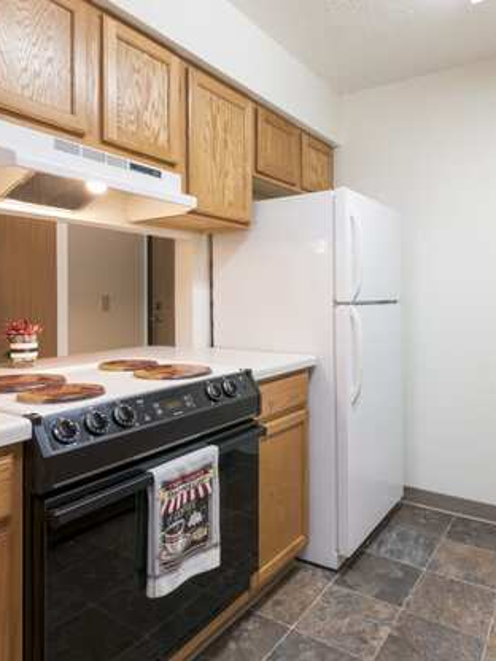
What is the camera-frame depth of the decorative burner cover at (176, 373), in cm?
153.7
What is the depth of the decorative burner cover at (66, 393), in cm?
121.3
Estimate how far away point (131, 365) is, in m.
1.732
